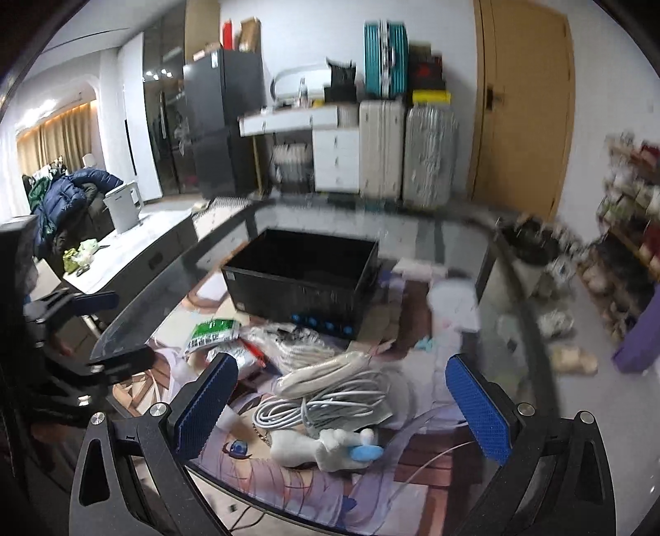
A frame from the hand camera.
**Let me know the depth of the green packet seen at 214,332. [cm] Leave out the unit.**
26.8

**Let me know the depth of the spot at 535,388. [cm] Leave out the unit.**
21.6

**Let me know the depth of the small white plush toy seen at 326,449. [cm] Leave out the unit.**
16.8

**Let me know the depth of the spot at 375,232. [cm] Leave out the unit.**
54.3

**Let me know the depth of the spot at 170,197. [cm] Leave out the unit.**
230.1

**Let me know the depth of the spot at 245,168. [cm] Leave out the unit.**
192.0

